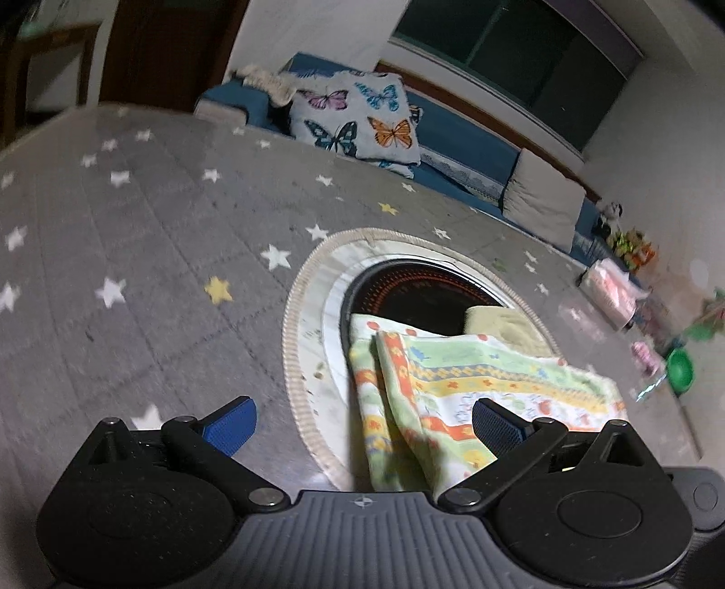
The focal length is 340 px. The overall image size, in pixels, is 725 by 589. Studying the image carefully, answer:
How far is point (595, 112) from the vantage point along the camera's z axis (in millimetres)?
2045

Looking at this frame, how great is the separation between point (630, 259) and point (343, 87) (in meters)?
2.092

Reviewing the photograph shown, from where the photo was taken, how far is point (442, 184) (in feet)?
5.176

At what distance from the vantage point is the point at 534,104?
6.860 ft

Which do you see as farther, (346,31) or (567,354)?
(346,31)

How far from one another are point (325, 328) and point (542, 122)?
2.869 m

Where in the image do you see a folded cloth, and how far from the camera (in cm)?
[489, 380], 23.2 cm

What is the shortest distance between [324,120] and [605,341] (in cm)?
124.2

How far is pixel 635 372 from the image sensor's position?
0.431 m

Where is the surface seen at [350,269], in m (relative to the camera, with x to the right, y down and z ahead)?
(-0.011, -0.042, 0.288)

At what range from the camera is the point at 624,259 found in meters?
1.805

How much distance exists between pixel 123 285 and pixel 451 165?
1830mm

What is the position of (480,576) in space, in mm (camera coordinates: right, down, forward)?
(17, 38, 37)

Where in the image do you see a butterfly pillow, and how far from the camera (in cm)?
(358, 122), 123.8 cm

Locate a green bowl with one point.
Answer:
(679, 369)

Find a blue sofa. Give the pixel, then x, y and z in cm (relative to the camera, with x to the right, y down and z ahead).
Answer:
(457, 136), at (50.9, -99.3, 160.5)

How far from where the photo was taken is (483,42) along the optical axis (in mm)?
1759

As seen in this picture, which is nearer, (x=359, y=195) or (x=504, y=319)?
(x=504, y=319)

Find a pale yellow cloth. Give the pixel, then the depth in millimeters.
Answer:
(502, 322), 313 millimeters

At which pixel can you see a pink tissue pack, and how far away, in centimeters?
(612, 290), 49.2 centimeters

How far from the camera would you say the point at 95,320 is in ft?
0.511

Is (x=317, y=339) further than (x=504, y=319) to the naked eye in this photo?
No

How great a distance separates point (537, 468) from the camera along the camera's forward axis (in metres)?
0.069
